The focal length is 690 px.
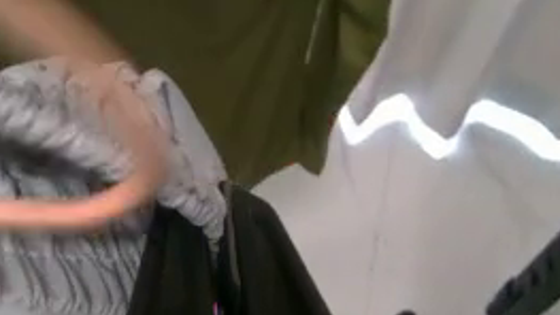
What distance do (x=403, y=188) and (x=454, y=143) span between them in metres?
0.169

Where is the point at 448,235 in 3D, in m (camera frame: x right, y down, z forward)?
(0.313, 0.148, 1.371)

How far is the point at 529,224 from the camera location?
142.5 centimetres

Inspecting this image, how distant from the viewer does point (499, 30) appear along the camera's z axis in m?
1.285

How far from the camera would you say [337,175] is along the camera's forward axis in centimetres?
141.2

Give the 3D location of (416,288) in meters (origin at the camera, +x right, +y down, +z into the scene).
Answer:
(0.242, 0.237, 1.291)

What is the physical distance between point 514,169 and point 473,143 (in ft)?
0.305

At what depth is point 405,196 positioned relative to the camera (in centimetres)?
141.0

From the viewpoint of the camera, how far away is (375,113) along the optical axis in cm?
150.9

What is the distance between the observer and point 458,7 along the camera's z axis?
1.283 metres

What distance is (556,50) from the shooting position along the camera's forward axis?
1.391 m

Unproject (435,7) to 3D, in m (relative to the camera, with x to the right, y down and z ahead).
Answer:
(0.263, -0.260, 1.296)

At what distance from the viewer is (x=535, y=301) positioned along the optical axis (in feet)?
2.263

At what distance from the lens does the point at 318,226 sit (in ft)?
4.392
